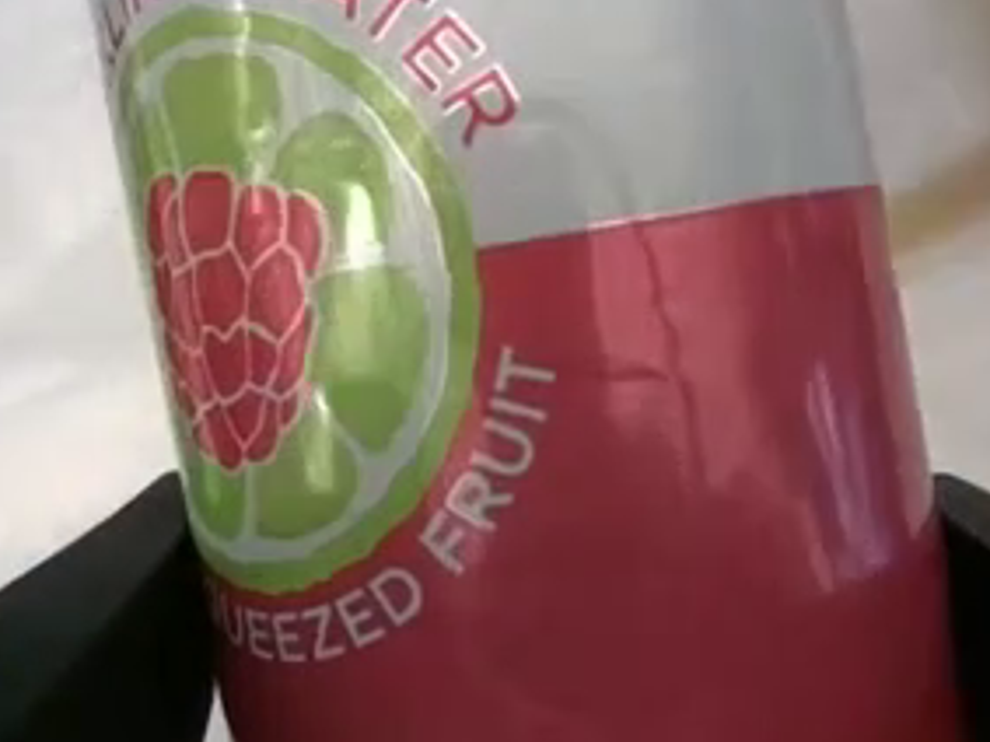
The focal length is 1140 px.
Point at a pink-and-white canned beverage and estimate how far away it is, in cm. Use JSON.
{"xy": [505, 201], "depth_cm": 7.1}
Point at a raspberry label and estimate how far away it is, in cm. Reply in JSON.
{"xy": [302, 211], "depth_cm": 7.5}
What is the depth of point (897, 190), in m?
0.30
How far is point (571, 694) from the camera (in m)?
0.07
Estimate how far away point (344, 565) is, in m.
0.07
